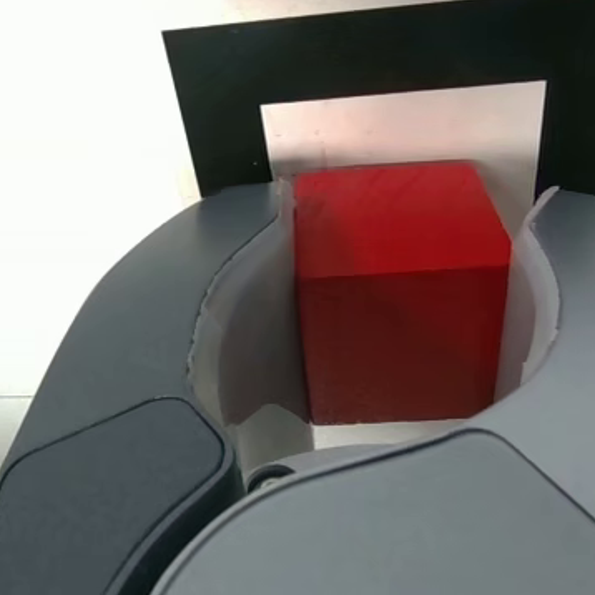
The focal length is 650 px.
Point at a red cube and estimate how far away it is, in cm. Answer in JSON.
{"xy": [404, 290], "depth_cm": 11.5}
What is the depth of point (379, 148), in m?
0.148
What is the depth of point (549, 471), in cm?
6.1
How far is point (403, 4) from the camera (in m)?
0.129
